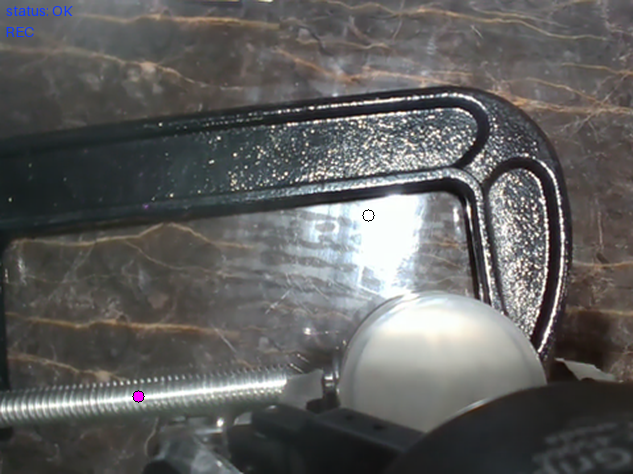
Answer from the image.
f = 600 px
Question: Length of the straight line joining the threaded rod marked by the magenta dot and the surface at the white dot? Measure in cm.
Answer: 12.9 cm

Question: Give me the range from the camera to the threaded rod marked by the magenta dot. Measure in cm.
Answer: 25.7 cm

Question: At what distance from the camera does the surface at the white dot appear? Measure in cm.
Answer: 27.6 cm

